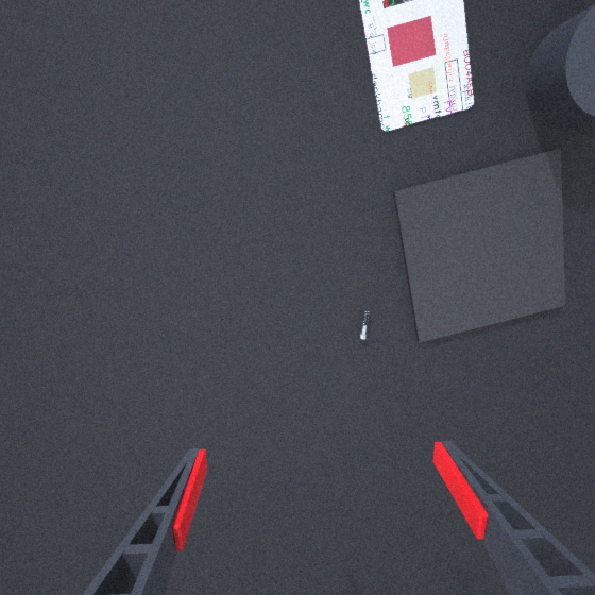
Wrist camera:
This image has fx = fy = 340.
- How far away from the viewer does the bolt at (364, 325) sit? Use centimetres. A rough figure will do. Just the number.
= 23
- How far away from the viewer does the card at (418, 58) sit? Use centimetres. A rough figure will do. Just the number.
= 19
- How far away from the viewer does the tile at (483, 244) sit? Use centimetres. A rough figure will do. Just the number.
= 22
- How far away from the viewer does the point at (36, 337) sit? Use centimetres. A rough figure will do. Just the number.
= 22
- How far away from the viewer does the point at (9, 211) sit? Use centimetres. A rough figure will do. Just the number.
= 20
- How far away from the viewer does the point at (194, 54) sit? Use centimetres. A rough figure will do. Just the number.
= 18
